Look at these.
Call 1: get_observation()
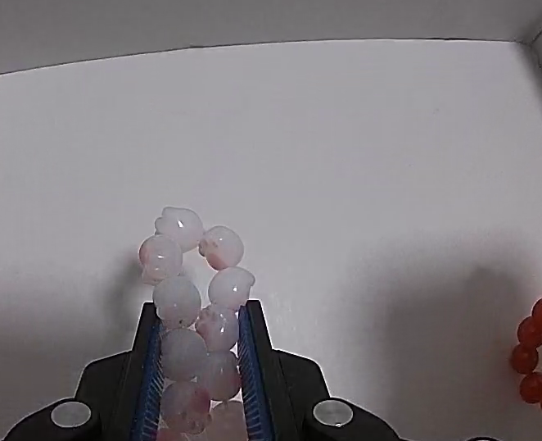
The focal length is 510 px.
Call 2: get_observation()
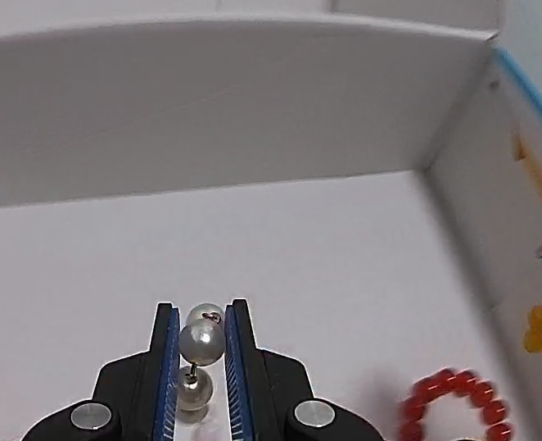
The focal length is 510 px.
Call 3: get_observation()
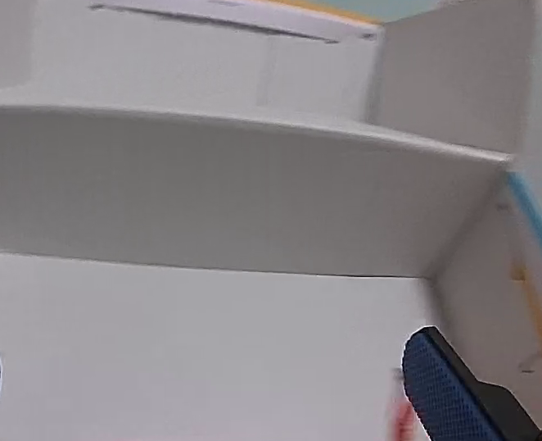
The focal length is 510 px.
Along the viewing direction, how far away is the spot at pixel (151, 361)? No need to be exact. Around 11 in.
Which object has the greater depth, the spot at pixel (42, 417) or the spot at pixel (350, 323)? That would be the spot at pixel (350, 323).
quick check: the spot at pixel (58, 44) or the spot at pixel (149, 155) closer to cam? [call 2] Going with the spot at pixel (58, 44).
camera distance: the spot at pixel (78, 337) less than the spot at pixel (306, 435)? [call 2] no
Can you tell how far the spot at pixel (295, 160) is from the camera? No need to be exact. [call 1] I'd say 8 in.
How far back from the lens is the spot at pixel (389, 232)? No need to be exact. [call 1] Depth: 8 in.
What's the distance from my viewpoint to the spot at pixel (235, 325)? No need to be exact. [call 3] It's roughly 12 in from the lens.
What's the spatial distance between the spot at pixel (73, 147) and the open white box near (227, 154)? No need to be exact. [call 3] Estimated: 3 in.
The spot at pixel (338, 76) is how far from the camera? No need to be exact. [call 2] About 10 in.
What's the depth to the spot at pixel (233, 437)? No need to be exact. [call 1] The spot at pixel (233, 437) sits about 4 in away.
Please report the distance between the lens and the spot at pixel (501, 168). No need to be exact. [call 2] 11 in.
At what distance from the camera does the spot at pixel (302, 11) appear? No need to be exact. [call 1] 8 in, roughly.
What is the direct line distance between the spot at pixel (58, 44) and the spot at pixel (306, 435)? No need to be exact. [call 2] Looks like 7 in.
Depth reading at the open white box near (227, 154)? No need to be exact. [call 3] 10 in from the camera.
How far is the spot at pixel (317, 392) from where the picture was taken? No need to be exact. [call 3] Somewhere near 11 in.
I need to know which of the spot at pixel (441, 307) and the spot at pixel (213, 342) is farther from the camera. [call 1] The spot at pixel (441, 307) is the more distant one.
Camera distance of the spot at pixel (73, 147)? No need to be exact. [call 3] Approximately 9 in.
